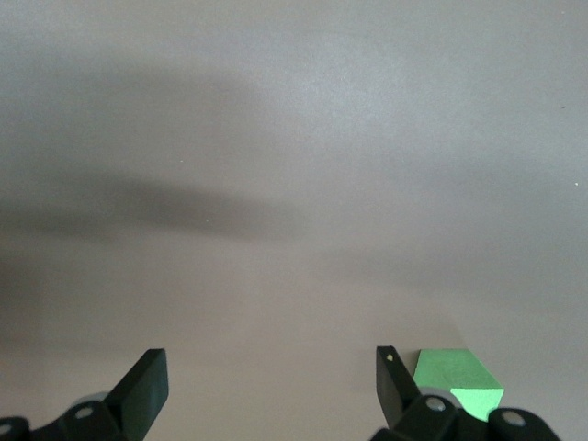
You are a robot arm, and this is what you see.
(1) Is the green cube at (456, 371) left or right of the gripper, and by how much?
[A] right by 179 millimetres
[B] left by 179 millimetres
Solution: A
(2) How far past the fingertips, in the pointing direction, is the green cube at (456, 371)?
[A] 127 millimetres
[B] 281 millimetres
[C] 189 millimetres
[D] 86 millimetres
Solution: C
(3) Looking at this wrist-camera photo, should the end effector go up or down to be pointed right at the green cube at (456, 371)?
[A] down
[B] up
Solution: A
